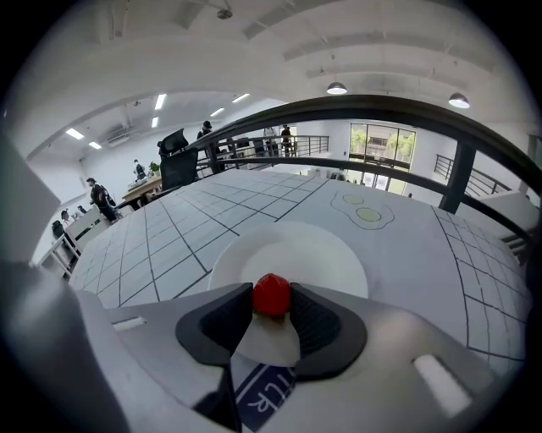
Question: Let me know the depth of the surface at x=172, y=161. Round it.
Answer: Around 95 centimeters.

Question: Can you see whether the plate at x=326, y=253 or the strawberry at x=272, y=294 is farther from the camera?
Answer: The plate.

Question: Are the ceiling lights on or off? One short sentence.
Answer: The ceiling lights are on.

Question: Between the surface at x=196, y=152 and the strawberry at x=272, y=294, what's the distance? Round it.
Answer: Around 119 centimeters.

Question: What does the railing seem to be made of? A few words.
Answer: Dark painted metal

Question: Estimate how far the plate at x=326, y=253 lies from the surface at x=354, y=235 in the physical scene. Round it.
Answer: Around 7 centimeters.

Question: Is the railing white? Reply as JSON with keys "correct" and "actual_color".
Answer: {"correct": false, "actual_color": "black"}

